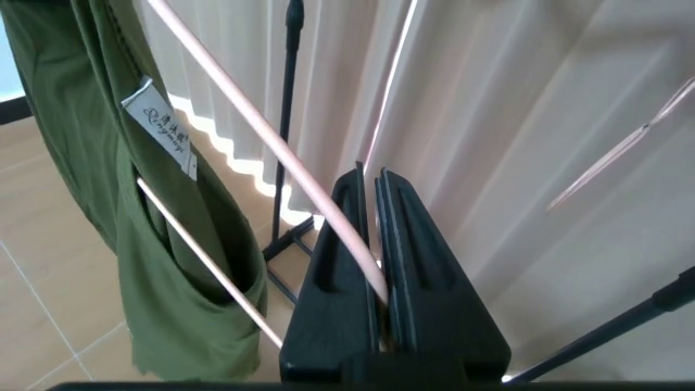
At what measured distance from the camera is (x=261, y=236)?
1.208 m

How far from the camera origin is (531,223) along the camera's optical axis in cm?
71.8

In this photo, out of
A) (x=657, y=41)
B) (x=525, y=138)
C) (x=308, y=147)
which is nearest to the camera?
(x=657, y=41)

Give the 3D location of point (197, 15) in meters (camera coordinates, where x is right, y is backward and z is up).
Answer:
(-0.413, -0.979, 0.504)

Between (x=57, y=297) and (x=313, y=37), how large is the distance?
106.9cm

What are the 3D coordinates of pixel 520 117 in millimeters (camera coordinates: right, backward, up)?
(302, -608, 136)

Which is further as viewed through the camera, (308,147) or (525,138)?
(308,147)

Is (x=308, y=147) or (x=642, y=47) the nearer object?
(x=642, y=47)

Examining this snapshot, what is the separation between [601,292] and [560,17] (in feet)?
1.794

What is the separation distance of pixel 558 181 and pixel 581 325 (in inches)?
15.46

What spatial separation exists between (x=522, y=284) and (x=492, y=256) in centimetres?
9.4

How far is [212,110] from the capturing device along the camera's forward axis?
4.136 feet

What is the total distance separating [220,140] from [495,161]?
1.020 m

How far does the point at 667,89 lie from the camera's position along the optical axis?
46.6 cm

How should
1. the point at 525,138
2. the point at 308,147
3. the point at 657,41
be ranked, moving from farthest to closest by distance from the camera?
the point at 308,147 → the point at 525,138 → the point at 657,41

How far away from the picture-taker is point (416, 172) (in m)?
0.836

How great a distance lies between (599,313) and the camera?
75.1cm

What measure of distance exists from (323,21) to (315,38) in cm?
5.2

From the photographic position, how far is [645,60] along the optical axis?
0.462m

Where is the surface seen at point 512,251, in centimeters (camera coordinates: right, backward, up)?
(37.4, -79.5, -12.3)

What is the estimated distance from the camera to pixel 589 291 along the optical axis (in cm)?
73.0

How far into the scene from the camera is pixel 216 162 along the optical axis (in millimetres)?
1394
